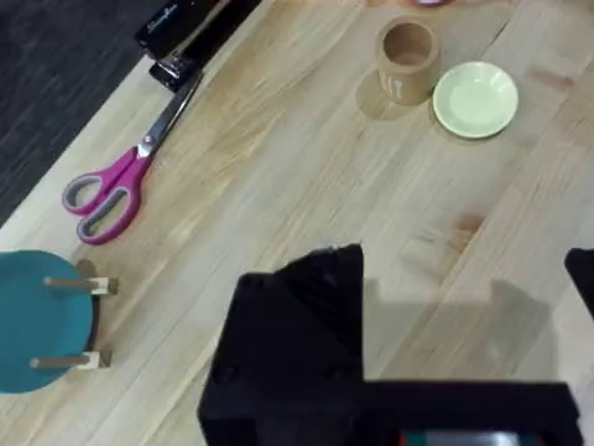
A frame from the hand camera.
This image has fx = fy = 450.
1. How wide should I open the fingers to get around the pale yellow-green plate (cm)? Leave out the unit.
7.8
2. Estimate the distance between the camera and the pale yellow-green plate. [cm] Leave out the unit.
43.5
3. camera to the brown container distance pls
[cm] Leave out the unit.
43.1
